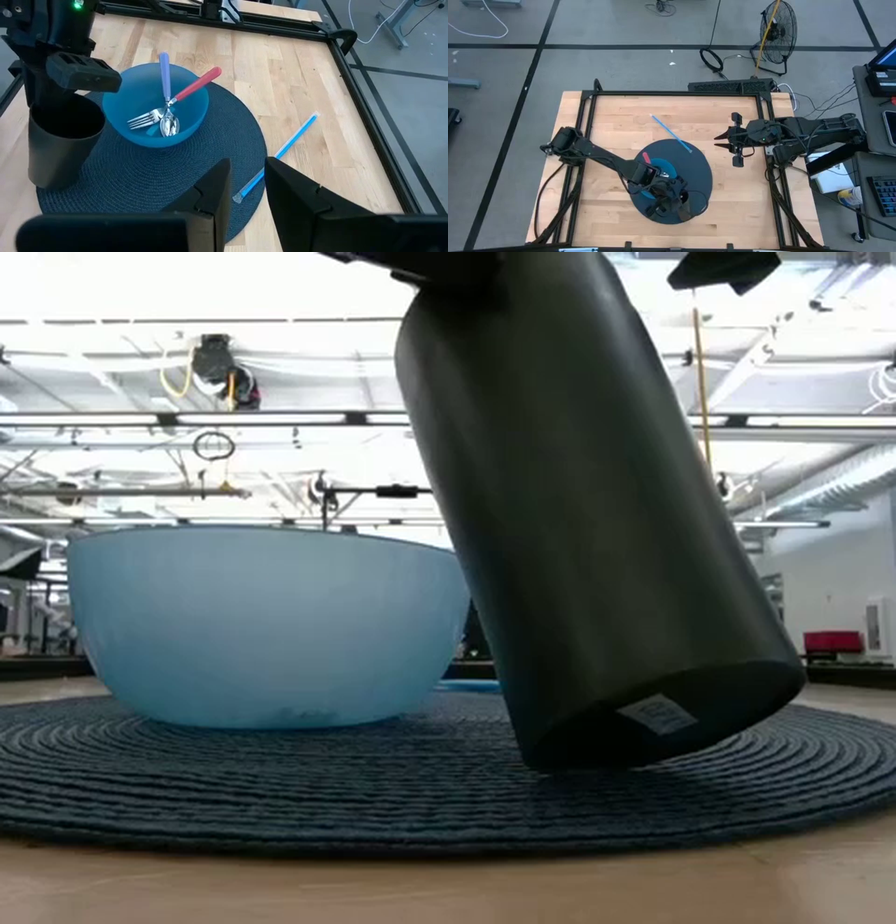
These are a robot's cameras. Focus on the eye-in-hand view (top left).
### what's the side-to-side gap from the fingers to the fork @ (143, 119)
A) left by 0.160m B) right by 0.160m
A

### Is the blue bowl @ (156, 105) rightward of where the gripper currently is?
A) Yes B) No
B

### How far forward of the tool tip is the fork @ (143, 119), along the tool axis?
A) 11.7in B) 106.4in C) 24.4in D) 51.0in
A

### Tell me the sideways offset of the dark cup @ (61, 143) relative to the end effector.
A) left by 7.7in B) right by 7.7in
A

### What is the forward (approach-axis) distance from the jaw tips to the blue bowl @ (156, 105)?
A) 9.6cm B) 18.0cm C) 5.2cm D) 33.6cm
D

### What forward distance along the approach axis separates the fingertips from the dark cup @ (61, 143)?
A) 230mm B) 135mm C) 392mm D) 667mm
B

